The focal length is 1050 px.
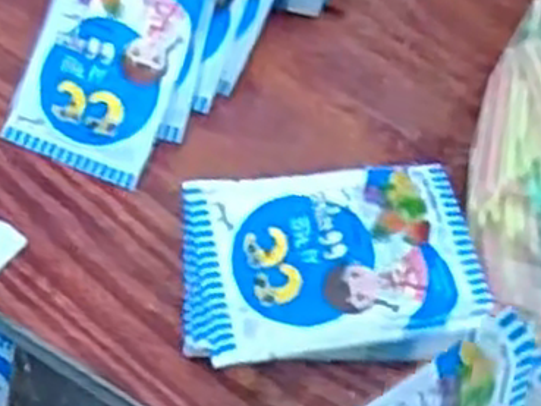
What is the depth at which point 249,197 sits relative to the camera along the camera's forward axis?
0.416m

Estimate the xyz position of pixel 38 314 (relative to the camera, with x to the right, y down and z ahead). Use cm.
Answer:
(-9.3, 4.5, 41.8)

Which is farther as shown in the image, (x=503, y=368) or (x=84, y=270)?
(x=84, y=270)

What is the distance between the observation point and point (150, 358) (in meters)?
0.407

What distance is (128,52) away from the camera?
44.8cm

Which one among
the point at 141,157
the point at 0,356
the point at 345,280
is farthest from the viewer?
the point at 0,356

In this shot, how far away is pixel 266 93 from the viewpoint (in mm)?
472

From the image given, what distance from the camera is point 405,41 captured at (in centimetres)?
48.8

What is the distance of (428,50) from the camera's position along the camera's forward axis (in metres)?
0.485

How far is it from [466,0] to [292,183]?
0.473 feet

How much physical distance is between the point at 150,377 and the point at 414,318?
103mm

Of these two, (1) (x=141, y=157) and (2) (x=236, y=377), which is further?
(1) (x=141, y=157)

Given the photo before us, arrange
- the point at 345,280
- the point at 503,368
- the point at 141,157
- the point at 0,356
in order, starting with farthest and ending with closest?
the point at 0,356 > the point at 141,157 > the point at 345,280 > the point at 503,368

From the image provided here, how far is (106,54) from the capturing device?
1.474 ft

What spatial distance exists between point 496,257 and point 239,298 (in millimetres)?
104

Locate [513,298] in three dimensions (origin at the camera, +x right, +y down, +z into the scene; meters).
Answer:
(0.094, 0.037, 0.411)

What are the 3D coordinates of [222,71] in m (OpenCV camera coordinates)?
(-0.021, -0.058, 0.464)

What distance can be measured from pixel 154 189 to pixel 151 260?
0.033 metres

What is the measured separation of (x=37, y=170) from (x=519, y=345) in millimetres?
244

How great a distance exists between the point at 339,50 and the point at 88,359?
0.605 ft

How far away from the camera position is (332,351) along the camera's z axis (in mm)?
388

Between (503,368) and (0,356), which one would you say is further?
(0,356)

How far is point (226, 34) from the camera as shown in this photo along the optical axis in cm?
46.2
